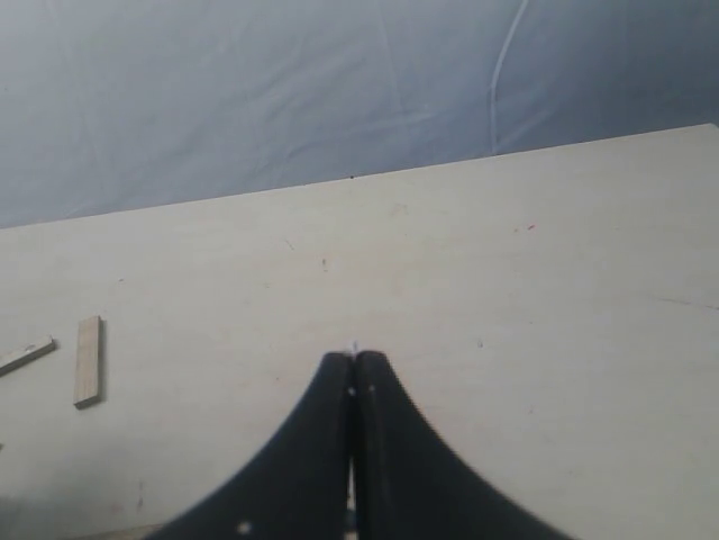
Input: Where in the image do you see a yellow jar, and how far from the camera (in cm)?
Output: yellow jar not visible
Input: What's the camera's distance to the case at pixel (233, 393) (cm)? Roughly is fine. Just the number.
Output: no case in view
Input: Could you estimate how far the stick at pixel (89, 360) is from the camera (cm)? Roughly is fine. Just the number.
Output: 46
